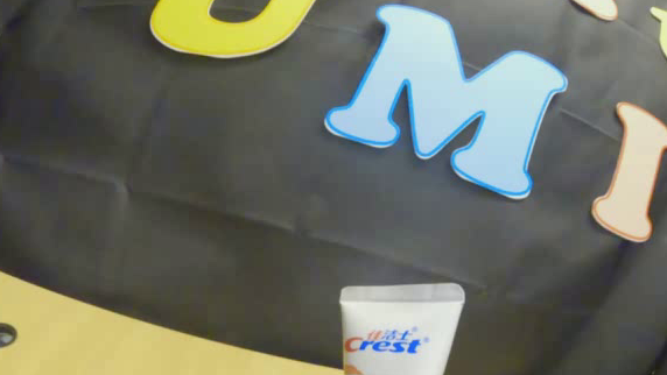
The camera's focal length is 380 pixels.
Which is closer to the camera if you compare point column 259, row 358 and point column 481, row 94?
point column 259, row 358
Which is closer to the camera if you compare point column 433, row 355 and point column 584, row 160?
point column 433, row 355
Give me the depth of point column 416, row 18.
~25.8 inches
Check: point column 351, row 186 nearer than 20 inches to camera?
no
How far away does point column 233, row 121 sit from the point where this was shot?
~25.0 inches
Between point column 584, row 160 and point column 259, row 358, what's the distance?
~29.3 inches
